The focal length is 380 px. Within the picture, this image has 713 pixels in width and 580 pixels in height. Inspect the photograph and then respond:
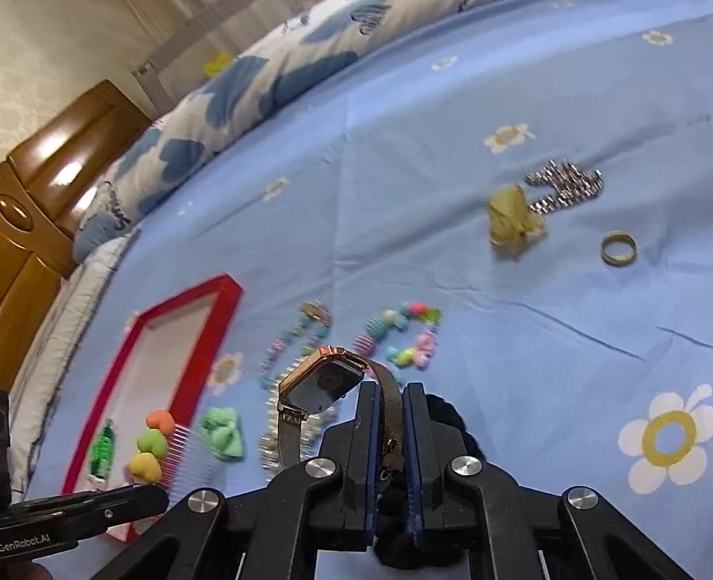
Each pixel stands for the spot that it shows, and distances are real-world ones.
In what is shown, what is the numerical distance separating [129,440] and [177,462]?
12.0 cm

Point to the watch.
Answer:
(324, 386)

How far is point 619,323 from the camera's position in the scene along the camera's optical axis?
0.159m

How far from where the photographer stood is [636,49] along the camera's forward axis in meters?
0.304

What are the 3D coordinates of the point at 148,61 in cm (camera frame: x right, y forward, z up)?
(-101.5, 138.6, 108.3)

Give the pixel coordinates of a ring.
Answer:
[619, 248]

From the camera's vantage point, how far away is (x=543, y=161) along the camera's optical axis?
272 mm

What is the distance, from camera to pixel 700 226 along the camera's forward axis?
0.506 feet

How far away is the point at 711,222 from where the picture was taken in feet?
0.494

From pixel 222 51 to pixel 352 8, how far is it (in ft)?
3.151

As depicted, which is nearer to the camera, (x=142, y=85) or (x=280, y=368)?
(x=280, y=368)

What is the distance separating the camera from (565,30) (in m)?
0.424

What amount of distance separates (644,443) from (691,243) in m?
0.123

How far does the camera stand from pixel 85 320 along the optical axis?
2.306ft

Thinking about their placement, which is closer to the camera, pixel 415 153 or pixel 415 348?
pixel 415 348

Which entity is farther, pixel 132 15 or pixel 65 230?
pixel 132 15

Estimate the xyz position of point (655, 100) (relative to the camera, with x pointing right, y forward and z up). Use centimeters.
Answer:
(27.3, 24.0, 18.0)

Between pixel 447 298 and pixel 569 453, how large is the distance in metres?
0.127

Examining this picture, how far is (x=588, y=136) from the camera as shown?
26.1cm
